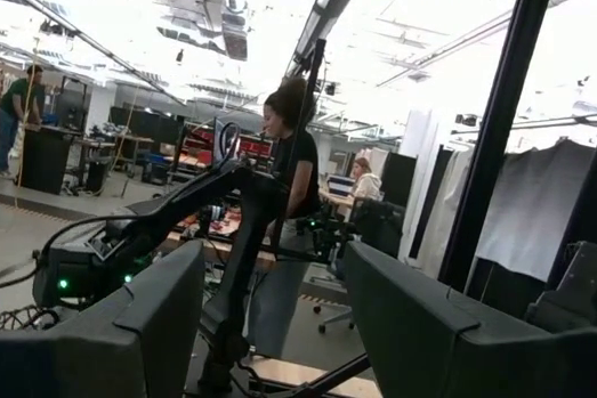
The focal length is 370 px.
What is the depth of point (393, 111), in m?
5.160
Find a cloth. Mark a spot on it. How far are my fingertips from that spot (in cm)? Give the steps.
Where the fingertips would meet: pixel (279, 260), depth ≈ 11.0 cm
Cloth: pixel (538, 186), depth ≈ 254.4 cm
Ahead = object depth - fingertip depth = 254.4 - 11.0 = 243.4 cm
Right of the fingertips ≈ 202.6 cm
Down from the fingertips ≈ -8.4 cm
Total distance = √(ahead² + right² + down²) = √(243.4² + 202.6² + (-8.4)²) = 316.8 cm
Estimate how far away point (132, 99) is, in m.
5.651
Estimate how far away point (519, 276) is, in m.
2.464
